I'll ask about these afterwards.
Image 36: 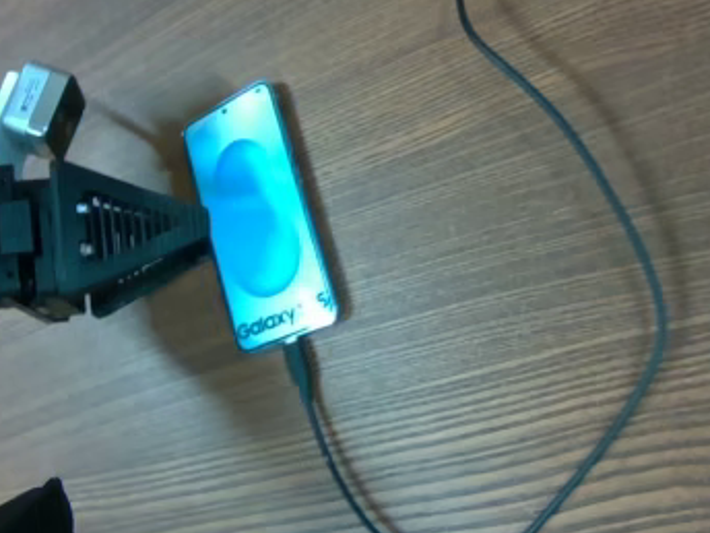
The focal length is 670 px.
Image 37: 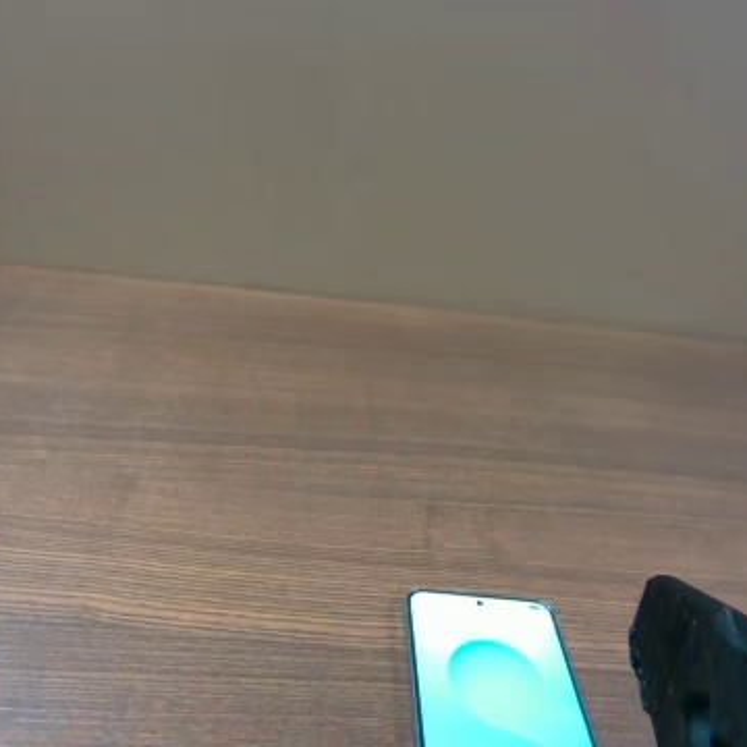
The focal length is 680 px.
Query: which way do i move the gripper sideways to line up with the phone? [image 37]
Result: right
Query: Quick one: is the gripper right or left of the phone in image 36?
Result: right
